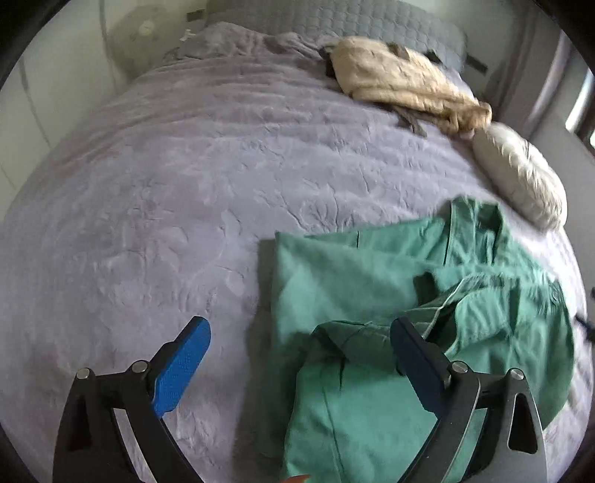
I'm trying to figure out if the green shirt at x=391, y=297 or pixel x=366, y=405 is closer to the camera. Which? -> Pixel x=366, y=405.
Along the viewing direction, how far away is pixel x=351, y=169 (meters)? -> Approximately 0.32 meters.
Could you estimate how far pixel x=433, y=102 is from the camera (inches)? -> Approximately 18 inches.
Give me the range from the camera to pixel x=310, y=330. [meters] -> Approximately 0.19 meters.
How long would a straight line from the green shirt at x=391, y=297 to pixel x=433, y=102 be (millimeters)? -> Approximately 592 millimeters.
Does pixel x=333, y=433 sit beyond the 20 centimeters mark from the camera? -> No.
